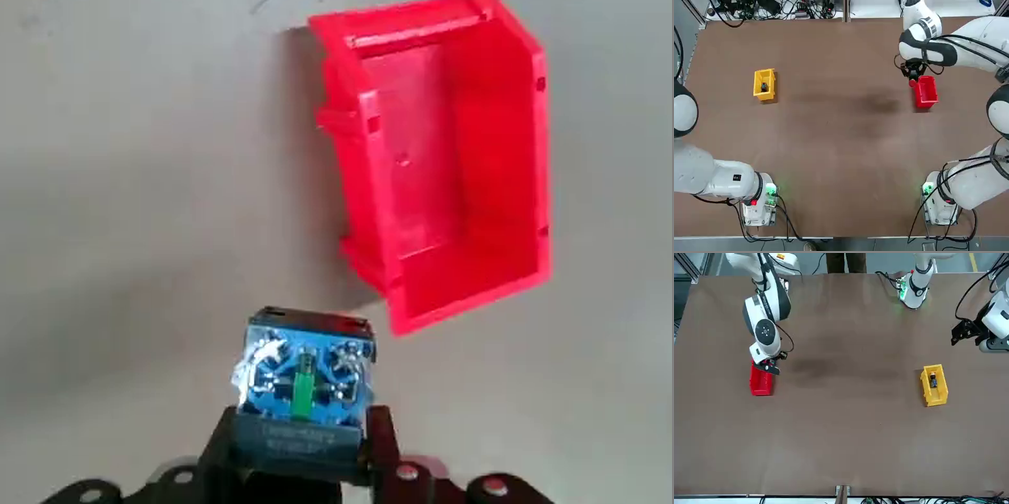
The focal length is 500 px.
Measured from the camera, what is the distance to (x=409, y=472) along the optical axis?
107 mm

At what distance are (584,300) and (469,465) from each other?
18.2 centimetres

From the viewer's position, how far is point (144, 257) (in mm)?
301

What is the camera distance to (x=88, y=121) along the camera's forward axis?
269 mm

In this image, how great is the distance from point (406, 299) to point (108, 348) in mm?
188

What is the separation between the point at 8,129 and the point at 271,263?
163mm

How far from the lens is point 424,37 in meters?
0.279

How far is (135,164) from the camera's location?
28.3 centimetres

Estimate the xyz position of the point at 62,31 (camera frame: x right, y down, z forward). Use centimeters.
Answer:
(-13.9, -11.2, 25.3)

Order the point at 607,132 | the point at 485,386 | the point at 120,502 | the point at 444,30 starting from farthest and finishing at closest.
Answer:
the point at 485,386 → the point at 607,132 → the point at 444,30 → the point at 120,502

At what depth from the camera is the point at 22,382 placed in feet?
0.981

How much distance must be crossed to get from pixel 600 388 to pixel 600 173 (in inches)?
8.64

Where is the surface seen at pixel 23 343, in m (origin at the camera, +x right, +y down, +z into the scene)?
(-0.184, 0.054, 0.293)

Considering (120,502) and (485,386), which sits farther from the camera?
(485,386)

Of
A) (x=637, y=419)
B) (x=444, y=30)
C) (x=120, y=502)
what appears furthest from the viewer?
(x=637, y=419)

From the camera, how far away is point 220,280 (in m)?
0.321

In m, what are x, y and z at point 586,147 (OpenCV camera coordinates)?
(0.197, -0.082, 0.389)

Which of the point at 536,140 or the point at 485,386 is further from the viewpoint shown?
the point at 485,386

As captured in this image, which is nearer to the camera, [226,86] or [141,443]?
[226,86]

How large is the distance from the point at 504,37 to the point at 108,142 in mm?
227

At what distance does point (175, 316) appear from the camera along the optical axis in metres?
0.319

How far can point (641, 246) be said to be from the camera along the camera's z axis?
0.444 metres

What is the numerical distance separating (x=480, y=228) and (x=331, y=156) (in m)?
0.118
